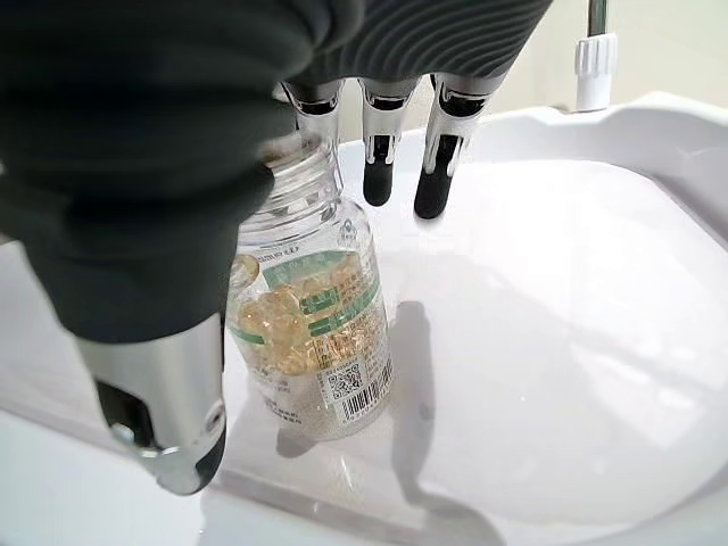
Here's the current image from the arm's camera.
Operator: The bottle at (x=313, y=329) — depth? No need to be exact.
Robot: Somewhere near 11 cm.
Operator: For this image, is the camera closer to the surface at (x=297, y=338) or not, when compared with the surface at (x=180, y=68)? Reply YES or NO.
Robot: NO
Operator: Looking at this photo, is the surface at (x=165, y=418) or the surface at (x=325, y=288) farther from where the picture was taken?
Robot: The surface at (x=325, y=288), it's more distant.
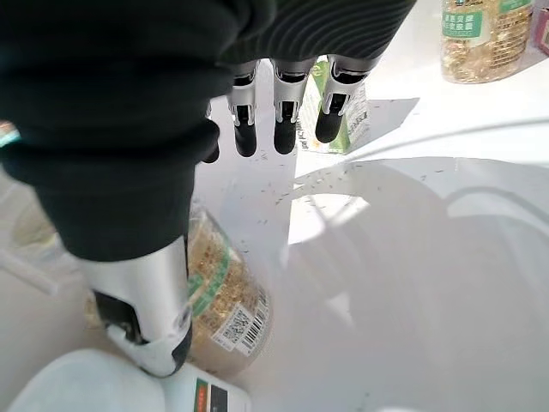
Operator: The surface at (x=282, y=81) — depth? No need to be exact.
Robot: Somewhere near 12 cm.
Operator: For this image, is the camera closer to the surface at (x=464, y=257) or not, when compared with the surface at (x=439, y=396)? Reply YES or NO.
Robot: NO
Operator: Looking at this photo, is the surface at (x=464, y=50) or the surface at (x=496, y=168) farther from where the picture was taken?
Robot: The surface at (x=464, y=50), it's more distant.
